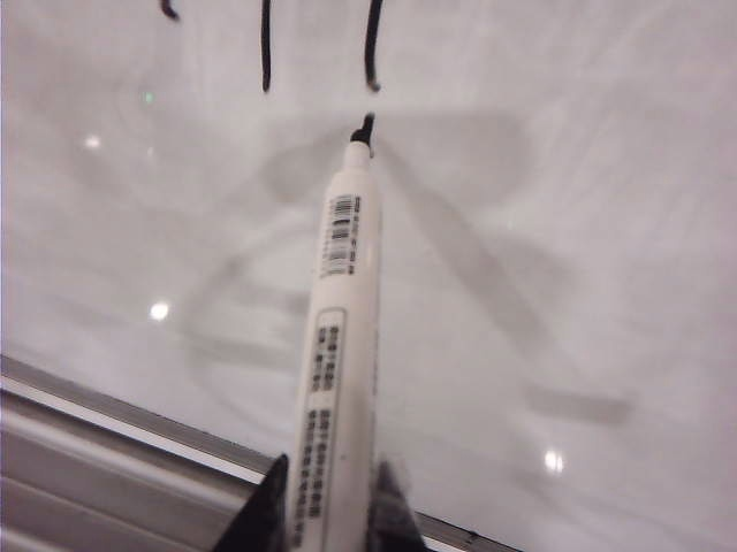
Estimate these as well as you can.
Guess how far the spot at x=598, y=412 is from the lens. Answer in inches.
8.0

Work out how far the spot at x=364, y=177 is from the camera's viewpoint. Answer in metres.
0.132

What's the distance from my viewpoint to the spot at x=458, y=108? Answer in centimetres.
14.2

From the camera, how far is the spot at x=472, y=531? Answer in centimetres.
29.3

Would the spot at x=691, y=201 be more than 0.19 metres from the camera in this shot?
no

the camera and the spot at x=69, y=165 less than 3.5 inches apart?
no

